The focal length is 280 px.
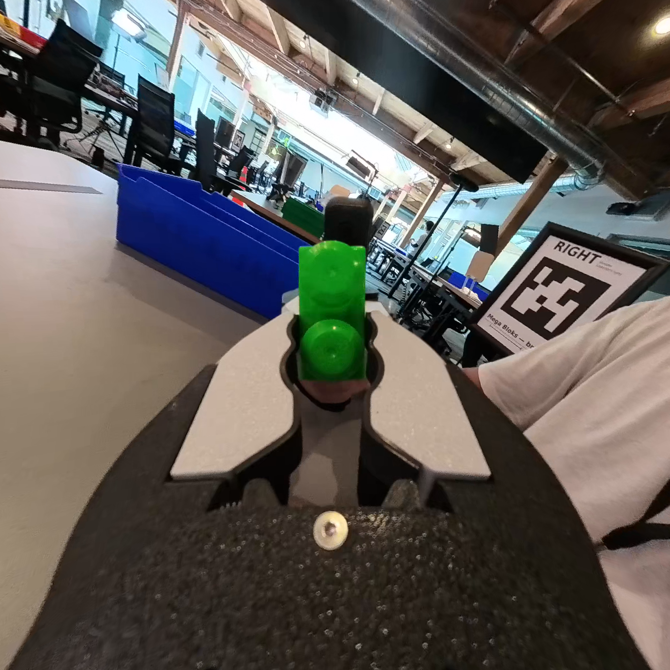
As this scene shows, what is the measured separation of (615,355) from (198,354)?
1.598ft

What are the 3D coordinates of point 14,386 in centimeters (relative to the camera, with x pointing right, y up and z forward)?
(-20.7, -3.3, 18.1)

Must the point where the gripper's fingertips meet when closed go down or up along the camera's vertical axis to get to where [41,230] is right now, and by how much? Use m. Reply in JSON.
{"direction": "up", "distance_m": 0.116}

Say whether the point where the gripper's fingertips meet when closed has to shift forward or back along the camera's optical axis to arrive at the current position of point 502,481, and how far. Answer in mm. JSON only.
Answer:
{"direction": "back", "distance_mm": 83}

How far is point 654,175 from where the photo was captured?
11.163 ft

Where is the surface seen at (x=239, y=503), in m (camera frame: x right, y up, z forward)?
(-0.022, -0.039, 0.066)

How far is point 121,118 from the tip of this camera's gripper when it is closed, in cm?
680.6

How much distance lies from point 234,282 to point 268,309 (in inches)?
2.50

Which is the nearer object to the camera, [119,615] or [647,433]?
[119,615]

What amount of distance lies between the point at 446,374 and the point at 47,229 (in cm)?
48.6

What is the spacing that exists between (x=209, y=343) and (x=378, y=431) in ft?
0.953

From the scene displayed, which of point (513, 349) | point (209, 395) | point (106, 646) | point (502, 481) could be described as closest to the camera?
point (106, 646)

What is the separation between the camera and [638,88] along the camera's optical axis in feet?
9.199

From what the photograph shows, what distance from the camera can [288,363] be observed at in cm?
9.7

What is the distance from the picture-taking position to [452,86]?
3352 millimetres

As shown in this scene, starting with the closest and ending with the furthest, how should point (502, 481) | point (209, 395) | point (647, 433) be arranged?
1. point (502, 481)
2. point (209, 395)
3. point (647, 433)

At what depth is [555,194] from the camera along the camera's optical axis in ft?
15.831

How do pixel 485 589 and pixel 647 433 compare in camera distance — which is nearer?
pixel 485 589

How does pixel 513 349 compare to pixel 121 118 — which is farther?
pixel 121 118

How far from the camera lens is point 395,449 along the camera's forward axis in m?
0.067

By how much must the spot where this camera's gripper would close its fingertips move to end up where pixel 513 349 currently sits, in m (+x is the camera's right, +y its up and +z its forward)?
(0.435, -0.044, 0.538)

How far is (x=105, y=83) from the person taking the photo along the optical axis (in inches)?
121.33

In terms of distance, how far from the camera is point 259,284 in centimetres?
41.4

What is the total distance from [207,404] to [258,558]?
43 millimetres

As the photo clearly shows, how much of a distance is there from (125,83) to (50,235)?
231.57 inches

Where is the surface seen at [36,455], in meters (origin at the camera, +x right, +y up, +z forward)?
(-0.167, -0.067, 0.157)

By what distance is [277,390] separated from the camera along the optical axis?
83 millimetres
